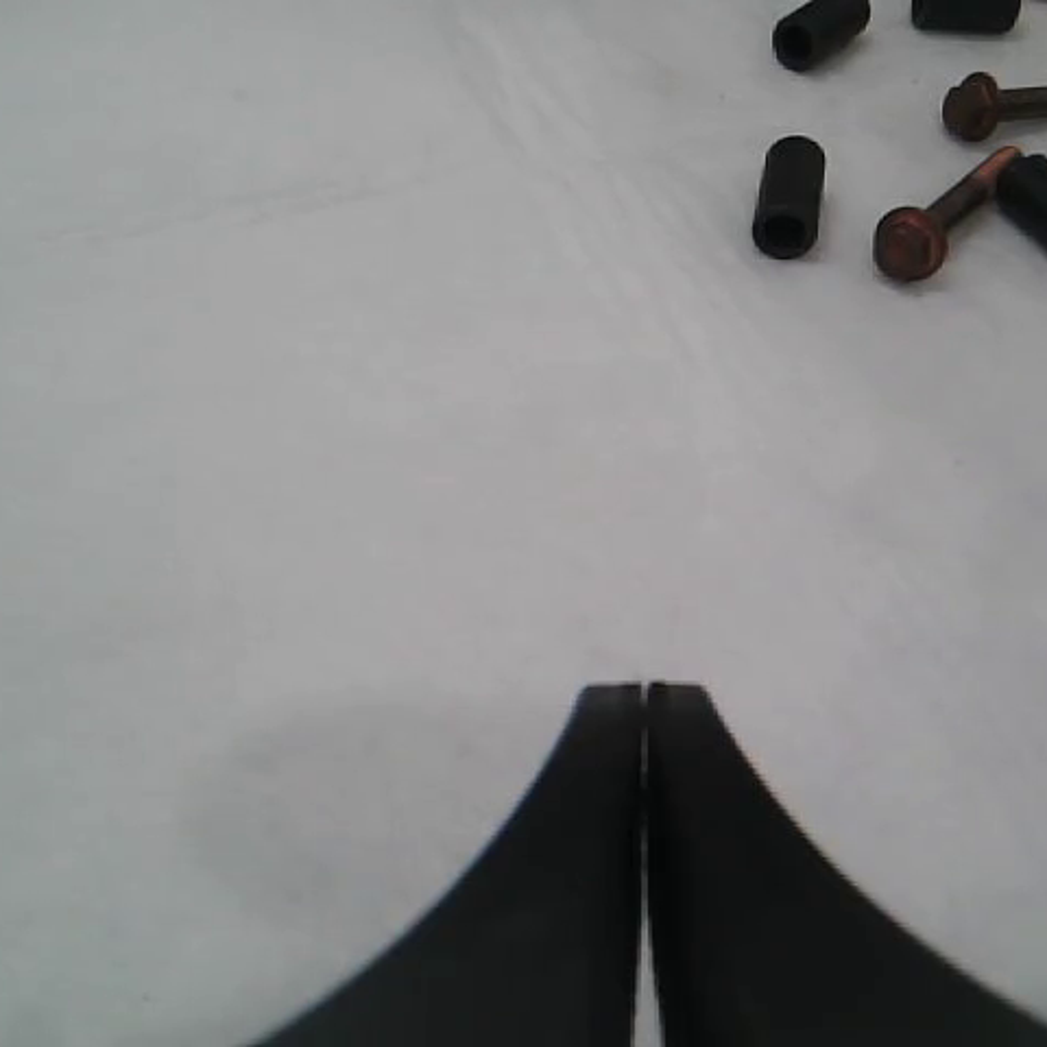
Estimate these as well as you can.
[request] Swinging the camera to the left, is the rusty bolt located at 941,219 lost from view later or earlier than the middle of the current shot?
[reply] earlier
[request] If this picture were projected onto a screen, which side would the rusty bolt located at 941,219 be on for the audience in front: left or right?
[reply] right
